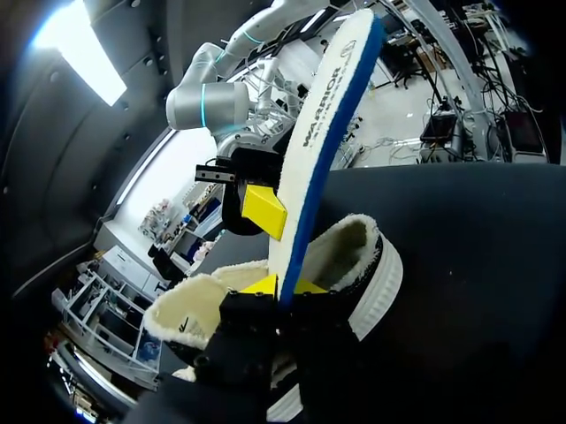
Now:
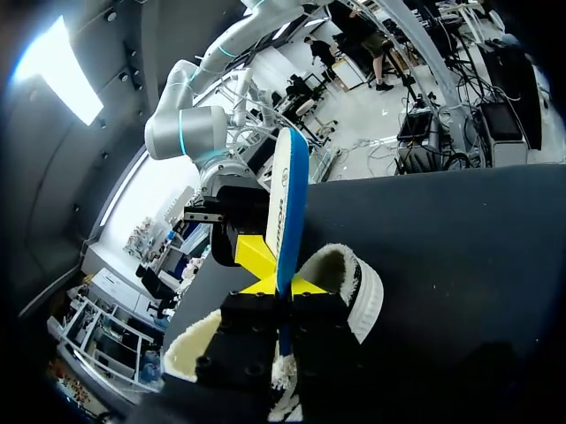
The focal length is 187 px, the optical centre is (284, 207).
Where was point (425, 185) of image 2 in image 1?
[443, 174]
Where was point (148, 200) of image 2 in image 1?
[167, 182]
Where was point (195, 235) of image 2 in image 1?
[210, 219]
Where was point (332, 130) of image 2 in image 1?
[357, 126]
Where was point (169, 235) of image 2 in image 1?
[185, 218]
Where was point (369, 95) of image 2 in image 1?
[395, 95]
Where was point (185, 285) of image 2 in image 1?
[195, 267]
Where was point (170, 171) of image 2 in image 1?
[191, 156]
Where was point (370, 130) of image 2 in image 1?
[394, 129]
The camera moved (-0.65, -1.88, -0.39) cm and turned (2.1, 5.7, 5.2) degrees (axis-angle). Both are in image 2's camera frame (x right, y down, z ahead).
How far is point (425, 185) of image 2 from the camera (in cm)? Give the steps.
Match in image 1: (443, 174)
Lens distortion: too large to triangulate
Depth: about 16.0 cm
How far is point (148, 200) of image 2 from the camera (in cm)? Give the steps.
Match in image 1: (167, 182)
Lens distortion: too large to triangulate
Depth: about 357.8 cm
